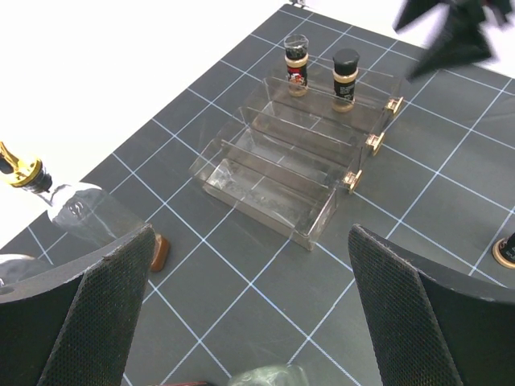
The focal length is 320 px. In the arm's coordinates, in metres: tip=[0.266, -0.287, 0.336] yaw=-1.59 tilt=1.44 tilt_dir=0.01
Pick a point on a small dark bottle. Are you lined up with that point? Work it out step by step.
Small dark bottle: at (503, 251)
Going straight down, the gripper lands at: (304, 333)
Error right in the picture ~ 0.260 m
Error up in the picture ~ 0.083 m
Picture right, in the arm's axes = (cos(yaw), sin(yaw)) = (cos(-1.59), sin(-1.59)) = (-0.019, -1.000)
Picture up, in the arm's axes = (-sin(yaw), cos(yaw)) = (1.000, -0.019)
Move = error right * picture right + error up * picture up = 0.260 * (-0.019, -1.000) + 0.083 * (1.000, -0.019) = (0.078, -0.262) m
Target = tip + move = (0.266, -0.287) + (0.078, -0.262) = (0.344, -0.549) m
Distance to move = sqrt(0.078**2 + (-0.262)**2) = 0.273 m
Lined up (within 0.02 m)? 0.273 >= 0.02, so no
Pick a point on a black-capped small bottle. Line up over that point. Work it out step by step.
Black-capped small bottle: at (346, 59)
Going straight down, the gripper lands at: (304, 333)
Error right in the picture ~ 0.106 m
Error up in the picture ~ 0.376 m
Picture right, in the arm's axes = (cos(yaw), sin(yaw)) = (cos(-1.59), sin(-1.59)) = (-0.019, -1.000)
Picture up, in the arm's axes = (-sin(yaw), cos(yaw)) = (1.000, -0.019)
Move = error right * picture right + error up * picture up = 0.106 * (-0.019, -1.000) + 0.376 * (1.000, -0.019) = (0.374, -0.113) m
Target = tip + move = (0.266, -0.287) + (0.374, -0.113) = (0.640, -0.400) m
Distance to move = sqrt(0.374**2 + (-0.113)**2) = 0.391 m
Lined up to begin with (within 0.02 m)? 0.391 >= 0.02, so no
